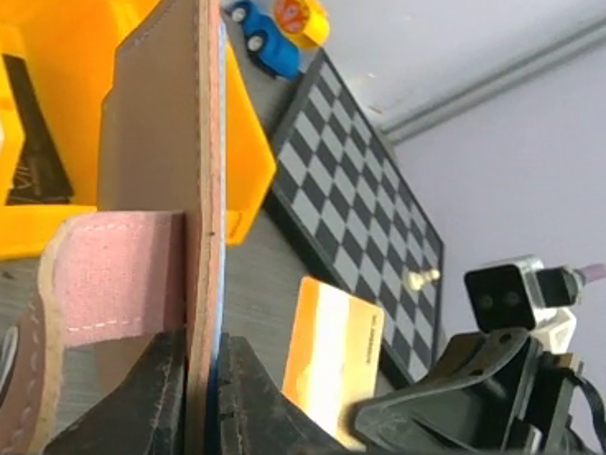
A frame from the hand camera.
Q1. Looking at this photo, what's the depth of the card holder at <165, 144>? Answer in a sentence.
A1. The card holder at <165, 144> sits about 0.128 metres away.

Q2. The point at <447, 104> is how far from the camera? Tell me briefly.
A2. About 1.019 metres from the camera.

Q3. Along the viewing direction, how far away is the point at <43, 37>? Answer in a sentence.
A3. The point at <43, 37> sits about 0.438 metres away.

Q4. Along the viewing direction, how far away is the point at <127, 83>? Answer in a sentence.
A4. Its depth is about 0.150 metres.

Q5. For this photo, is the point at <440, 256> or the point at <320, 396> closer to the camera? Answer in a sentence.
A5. That would be the point at <320, 396>.

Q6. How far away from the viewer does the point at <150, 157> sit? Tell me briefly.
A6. 0.135 metres, roughly.

